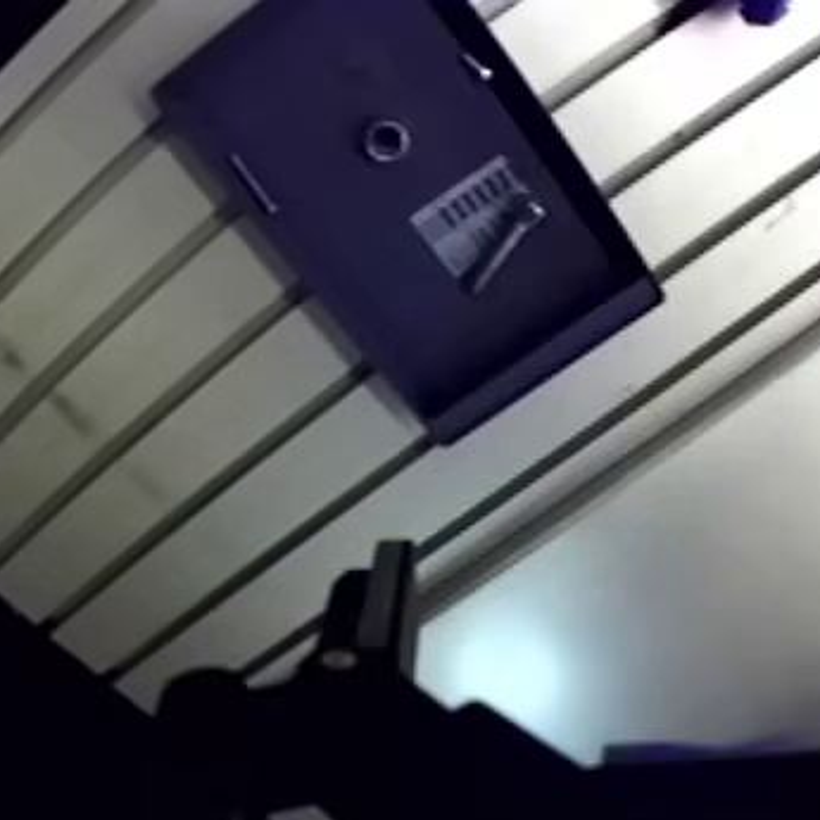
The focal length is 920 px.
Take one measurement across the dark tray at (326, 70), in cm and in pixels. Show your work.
Real size ≈ 12.7 cm
Edge pixels: (305, 278), (531, 92)
Size in pixels = sqrt((531 - 305)^2 + (278 - 92)^2) = 293 px
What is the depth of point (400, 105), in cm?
37.2
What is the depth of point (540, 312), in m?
0.424
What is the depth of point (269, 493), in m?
0.460
